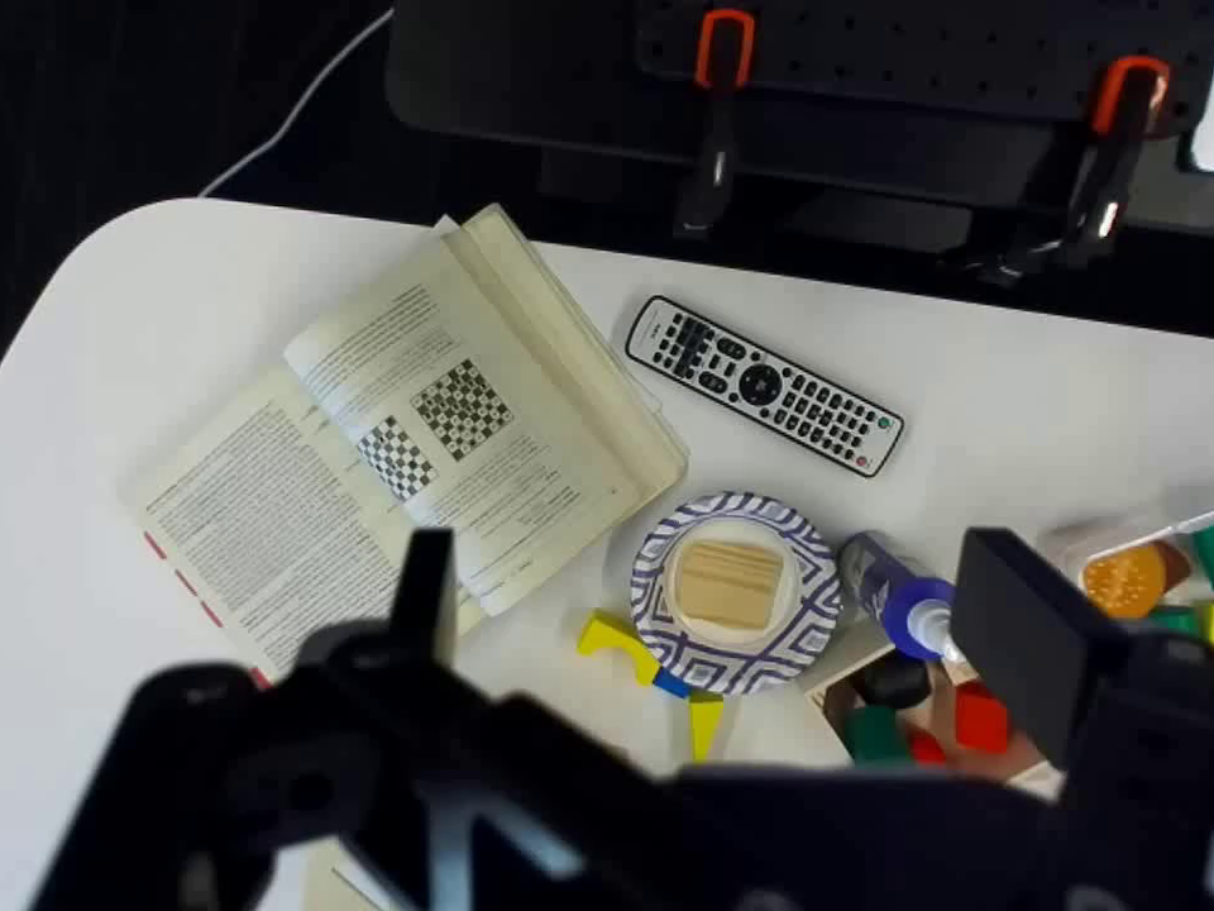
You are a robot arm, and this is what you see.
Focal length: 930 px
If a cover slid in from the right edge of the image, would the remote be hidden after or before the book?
before
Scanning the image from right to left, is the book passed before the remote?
no
